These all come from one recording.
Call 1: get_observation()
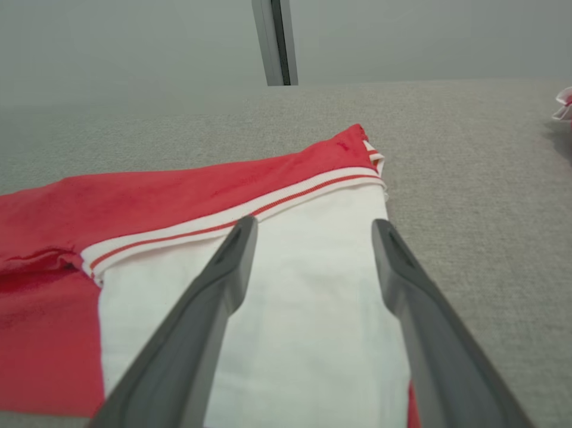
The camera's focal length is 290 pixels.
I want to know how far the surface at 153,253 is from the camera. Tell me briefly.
Close to 16.0 cm.

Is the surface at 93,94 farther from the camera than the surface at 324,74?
Yes.

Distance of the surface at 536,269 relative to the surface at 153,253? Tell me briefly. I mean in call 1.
Around 19.6 cm, point to point.

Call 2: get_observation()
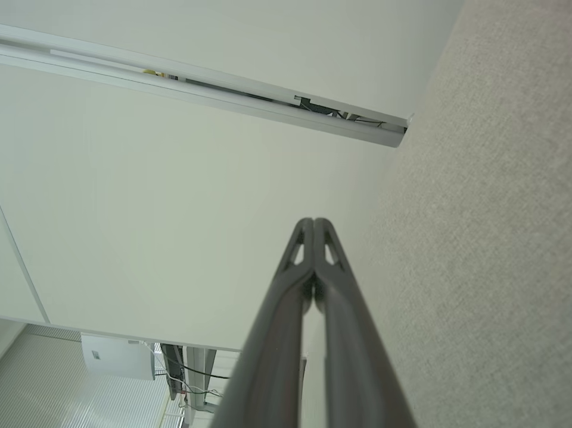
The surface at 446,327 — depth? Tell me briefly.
Roughly 20.0 cm from the viewpoint.

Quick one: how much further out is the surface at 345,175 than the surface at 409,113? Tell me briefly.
The gap is 10.0 cm.

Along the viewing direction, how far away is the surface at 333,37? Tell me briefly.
It's roughly 56.1 cm from the lens.

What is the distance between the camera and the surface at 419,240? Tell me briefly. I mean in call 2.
Around 25.9 cm.

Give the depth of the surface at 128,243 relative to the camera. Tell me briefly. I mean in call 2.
92.9 cm, roughly.

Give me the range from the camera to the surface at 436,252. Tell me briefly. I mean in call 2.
About 22.9 cm from the camera.

